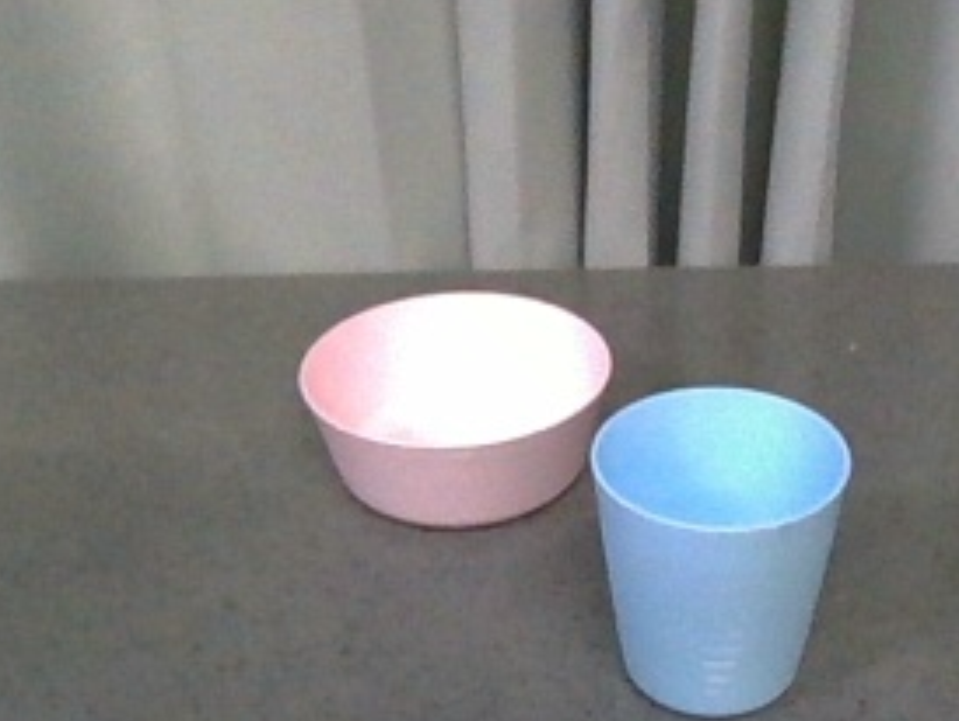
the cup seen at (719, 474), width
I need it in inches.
Approximately 2.5 inches.
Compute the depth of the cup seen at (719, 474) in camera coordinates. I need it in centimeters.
Depth: 45.4 centimeters.
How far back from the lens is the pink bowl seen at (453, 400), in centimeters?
Looks like 59.6 centimeters.
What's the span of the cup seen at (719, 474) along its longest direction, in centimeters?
That's around 10.3 centimeters.
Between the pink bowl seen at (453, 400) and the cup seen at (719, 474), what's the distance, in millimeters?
It's about 176 millimeters.
